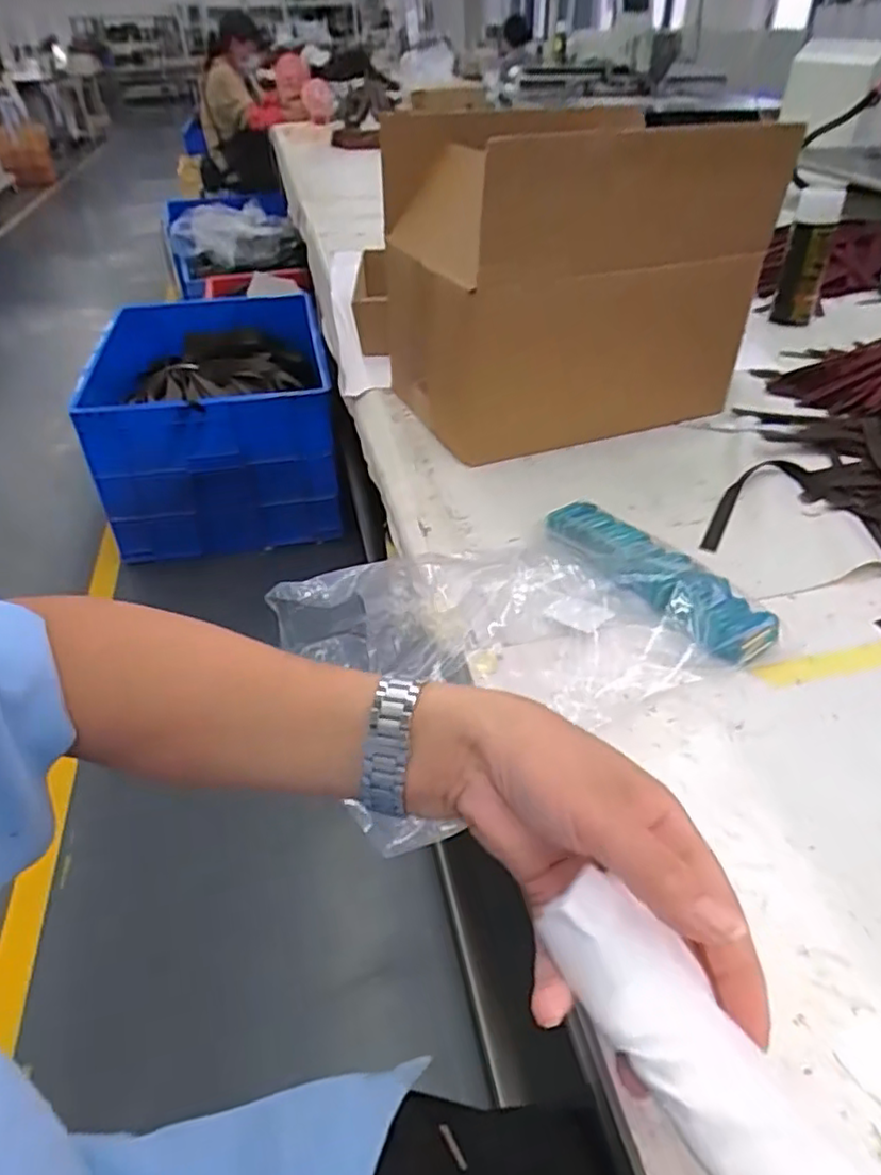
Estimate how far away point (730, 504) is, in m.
0.722
